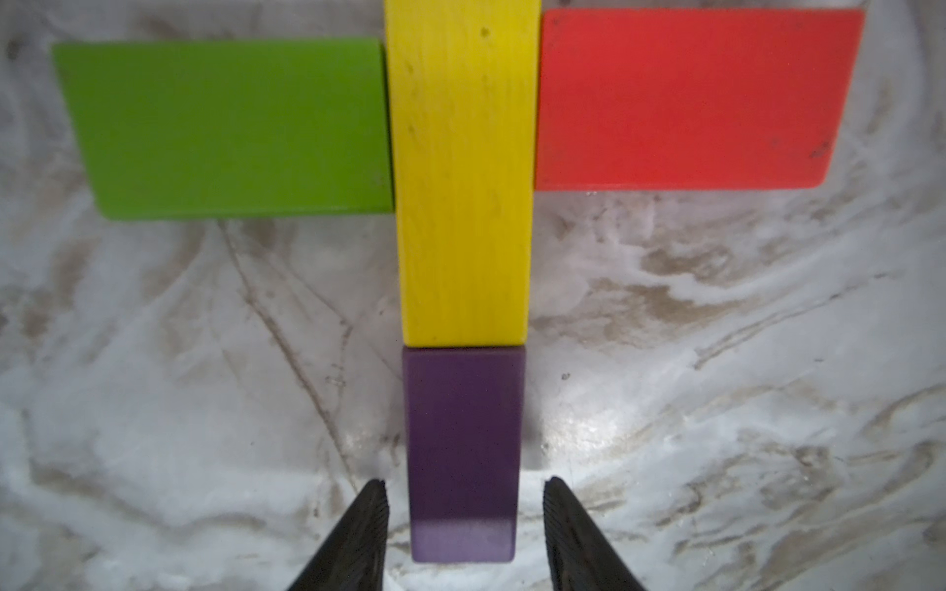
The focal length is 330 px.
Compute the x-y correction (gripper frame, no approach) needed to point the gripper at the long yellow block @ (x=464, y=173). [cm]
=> 0.1 centimetres left / 8.0 centimetres up
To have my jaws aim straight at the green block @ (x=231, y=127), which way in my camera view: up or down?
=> Up
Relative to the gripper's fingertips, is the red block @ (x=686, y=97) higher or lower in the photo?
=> Higher
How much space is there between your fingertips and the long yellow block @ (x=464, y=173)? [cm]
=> 8.1 centimetres
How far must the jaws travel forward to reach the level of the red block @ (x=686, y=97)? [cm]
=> 1.2 centimetres
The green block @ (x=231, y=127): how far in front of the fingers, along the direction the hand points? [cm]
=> 1.0 centimetres
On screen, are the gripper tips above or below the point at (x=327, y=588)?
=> Above
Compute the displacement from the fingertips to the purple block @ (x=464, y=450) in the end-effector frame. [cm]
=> 0.1 centimetres left / 1.9 centimetres up / 0.2 centimetres back
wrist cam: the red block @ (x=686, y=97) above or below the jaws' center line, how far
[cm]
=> 9.3 centimetres up
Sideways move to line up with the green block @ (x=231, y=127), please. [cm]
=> 4.6 centimetres left
